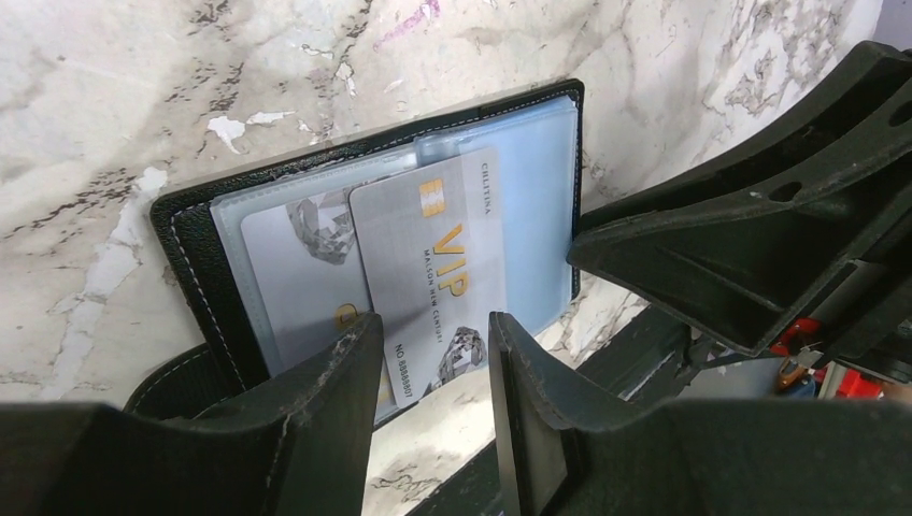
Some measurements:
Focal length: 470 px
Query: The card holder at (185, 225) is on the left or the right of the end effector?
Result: Hmm, left.
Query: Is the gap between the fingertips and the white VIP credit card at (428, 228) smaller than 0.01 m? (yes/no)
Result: No.
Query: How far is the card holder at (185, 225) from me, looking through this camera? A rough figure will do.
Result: It's roughly 0.11 m from the lens.
